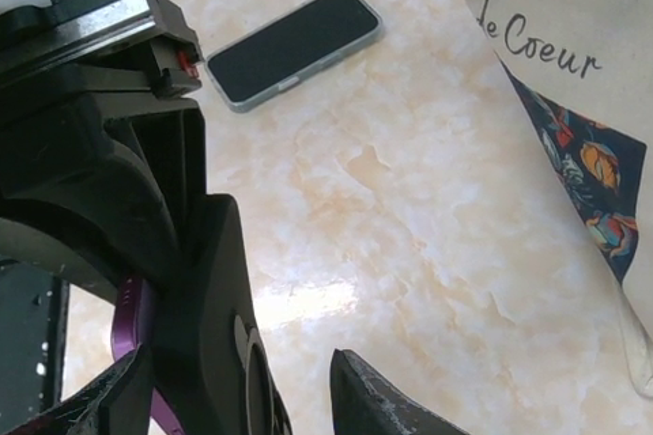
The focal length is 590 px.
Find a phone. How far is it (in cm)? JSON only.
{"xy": [331, 26], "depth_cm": 51.4}
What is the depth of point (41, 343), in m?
0.444
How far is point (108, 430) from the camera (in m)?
0.100
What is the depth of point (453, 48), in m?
0.485
